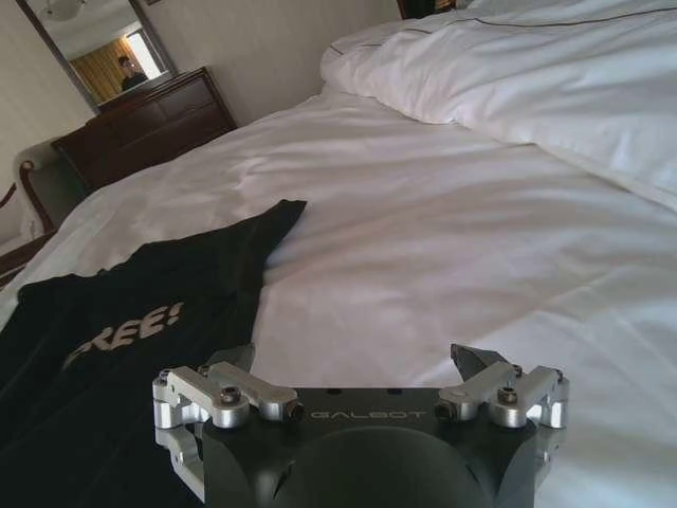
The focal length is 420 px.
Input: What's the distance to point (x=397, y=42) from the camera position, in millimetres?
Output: Roughly 840 mm.
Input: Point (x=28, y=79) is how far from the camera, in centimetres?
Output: The depth is 291.9 cm.
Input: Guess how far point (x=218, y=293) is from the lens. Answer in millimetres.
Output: Looks like 522 mm.
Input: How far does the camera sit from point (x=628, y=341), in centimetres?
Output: It's 24.9 cm away.
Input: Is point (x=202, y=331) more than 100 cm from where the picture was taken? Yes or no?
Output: no
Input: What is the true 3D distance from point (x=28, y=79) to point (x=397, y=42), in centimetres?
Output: They're about 320.6 cm apart.
